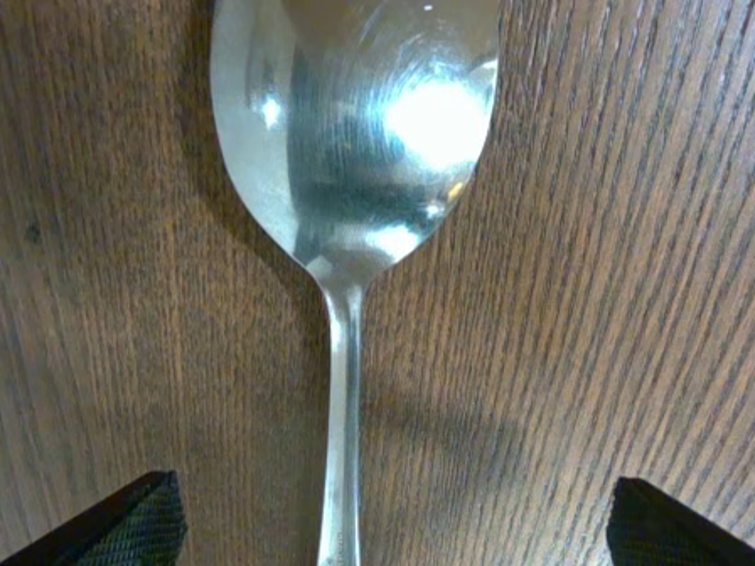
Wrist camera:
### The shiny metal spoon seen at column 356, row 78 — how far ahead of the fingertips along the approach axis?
1.5 cm

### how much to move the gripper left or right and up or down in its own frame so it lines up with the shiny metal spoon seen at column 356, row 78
left 0.5 cm and up 6.8 cm

